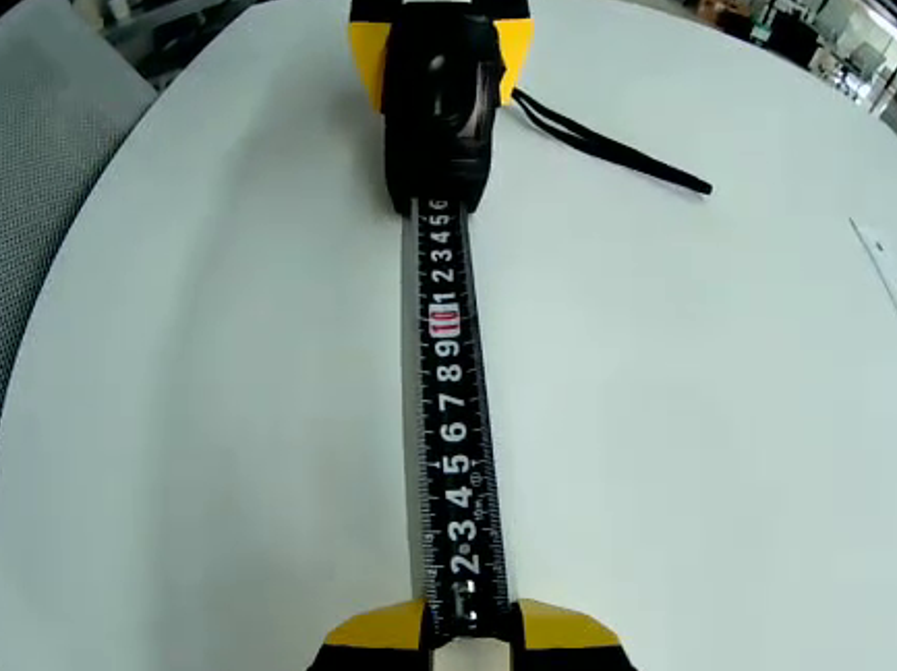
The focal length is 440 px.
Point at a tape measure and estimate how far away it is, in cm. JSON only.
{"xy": [465, 585], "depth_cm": 11.0}
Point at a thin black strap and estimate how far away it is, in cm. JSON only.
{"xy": [554, 123], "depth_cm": 22.0}
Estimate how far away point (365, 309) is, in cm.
16.1
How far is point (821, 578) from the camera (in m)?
0.131
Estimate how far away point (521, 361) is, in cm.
15.7
